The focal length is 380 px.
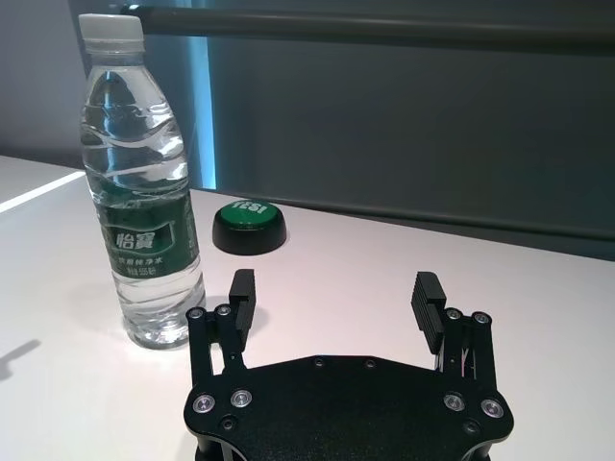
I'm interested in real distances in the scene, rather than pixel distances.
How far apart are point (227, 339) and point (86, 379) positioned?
0.192m

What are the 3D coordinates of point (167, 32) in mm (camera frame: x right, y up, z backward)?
(-261, 373, -691)

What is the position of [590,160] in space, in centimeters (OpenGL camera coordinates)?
(65.1, 17.1, -87.0)

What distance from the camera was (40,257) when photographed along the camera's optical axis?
39.5 cm

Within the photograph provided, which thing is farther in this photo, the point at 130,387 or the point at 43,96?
the point at 43,96

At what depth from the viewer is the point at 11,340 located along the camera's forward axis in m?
0.294

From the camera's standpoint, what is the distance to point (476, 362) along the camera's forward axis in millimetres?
128

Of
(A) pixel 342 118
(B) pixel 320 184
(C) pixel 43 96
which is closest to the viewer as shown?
(C) pixel 43 96

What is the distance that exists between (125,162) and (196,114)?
86.4 cm

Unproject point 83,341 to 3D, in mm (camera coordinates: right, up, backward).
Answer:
(-178, -84, -295)

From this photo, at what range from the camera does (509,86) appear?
0.831 meters

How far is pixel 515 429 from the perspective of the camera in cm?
24.4

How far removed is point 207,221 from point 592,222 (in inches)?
37.22

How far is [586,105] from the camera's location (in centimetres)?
81.8

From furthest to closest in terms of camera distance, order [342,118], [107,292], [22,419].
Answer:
[342,118], [107,292], [22,419]

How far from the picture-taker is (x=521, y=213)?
3.153ft

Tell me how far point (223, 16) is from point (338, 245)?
496 millimetres

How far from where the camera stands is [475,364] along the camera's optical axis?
0.127 metres

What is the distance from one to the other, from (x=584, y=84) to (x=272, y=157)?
733 millimetres

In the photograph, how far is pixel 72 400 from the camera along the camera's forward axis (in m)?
0.249

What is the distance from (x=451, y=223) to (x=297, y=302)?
59.5 cm

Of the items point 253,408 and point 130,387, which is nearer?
point 253,408

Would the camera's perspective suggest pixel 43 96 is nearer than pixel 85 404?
No
